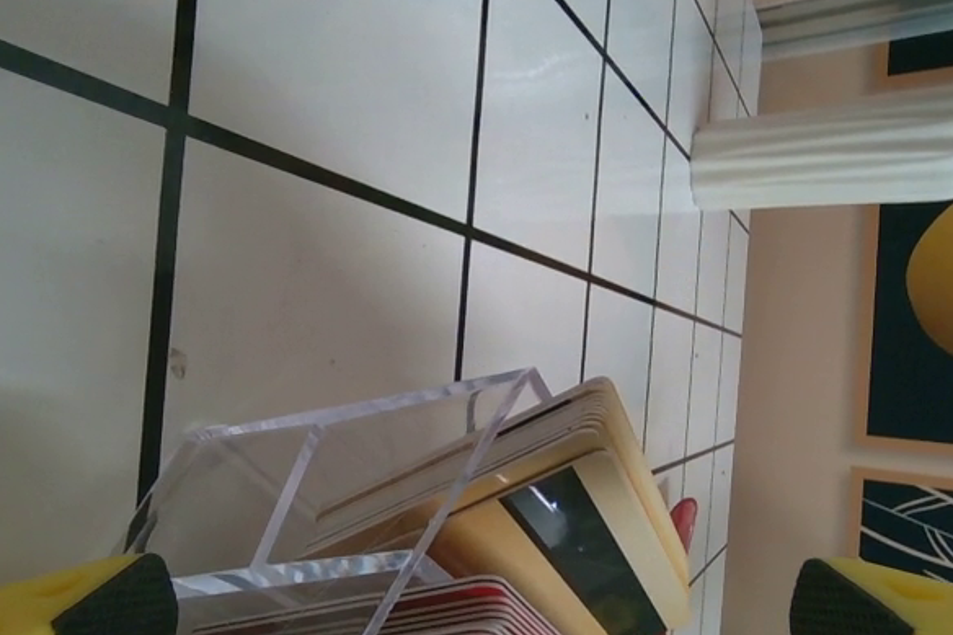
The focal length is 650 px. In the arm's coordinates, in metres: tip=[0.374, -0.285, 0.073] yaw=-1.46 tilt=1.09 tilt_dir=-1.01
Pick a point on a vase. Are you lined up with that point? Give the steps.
Vase: pixel (844, 152)
Going straight down, the gripper lands at: (195, 513)
Offset right in the picture ≈ 0.357 m
Offset up in the picture ≈ 0.129 m
Picture right, in the arm's axes = (cos(yaw), sin(yaw)) = (cos(-1.46), sin(-1.46)) = (0.111, -0.994)
Picture up, in the arm's axes = (-sin(yaw), cos(yaw)) = (0.994, 0.111)
Move = offset right * picture right + offset up * picture up = 0.357 * (0.111, -0.994) + 0.129 * (0.994, 0.111) = (0.168, -0.341) m
Target = tip + move = (0.374, -0.285) + (0.168, -0.341) = (0.542, -0.626) m
Length of the move = sqrt(0.168^2 + (-0.341)^2) = 0.380 m
Lined up (within 0.02 m)? 0.380 >= 0.02, so no
